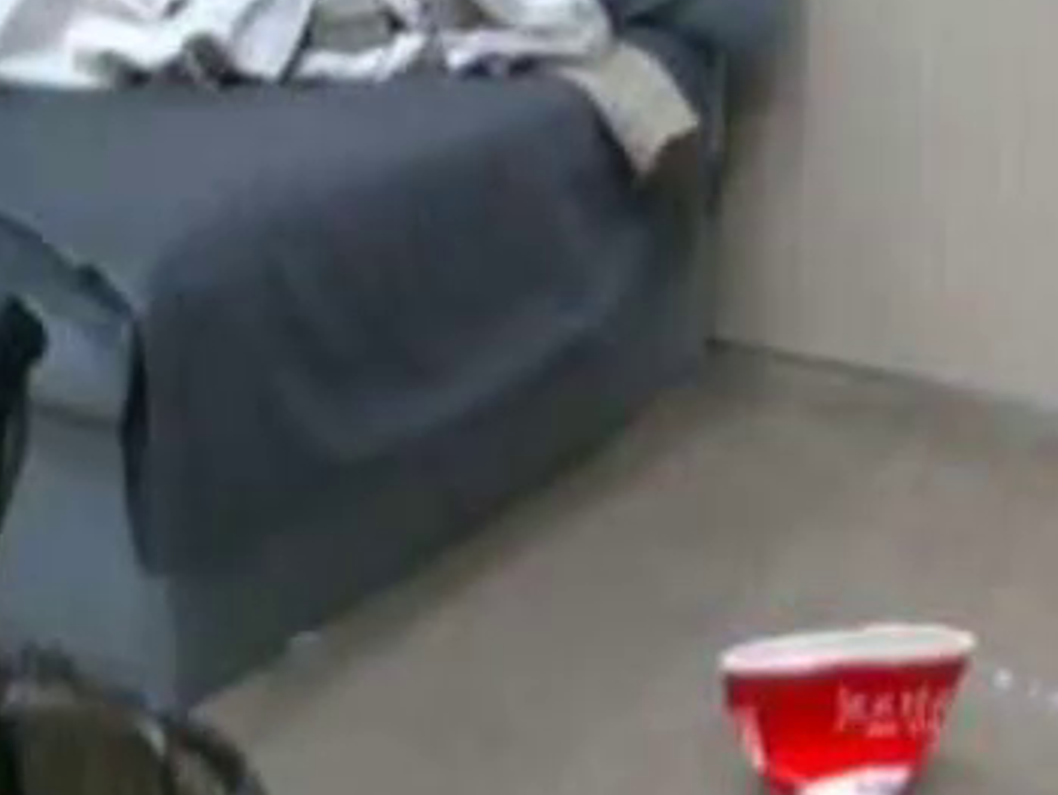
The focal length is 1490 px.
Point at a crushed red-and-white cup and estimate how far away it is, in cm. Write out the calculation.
Position in the image: (841, 711)
Edge pixels: (739, 739), (947, 714)
Apparent span = √((947 - 739)² + (739 - 714)²) = 209 px
Physical span ≈ 13.0 cm
Depth = focal length × physical span / apparent span = 1490 × 13.0 / 209 = 92.7 cm
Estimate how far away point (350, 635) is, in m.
1.128
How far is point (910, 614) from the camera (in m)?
1.106
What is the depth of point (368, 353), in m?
1.077
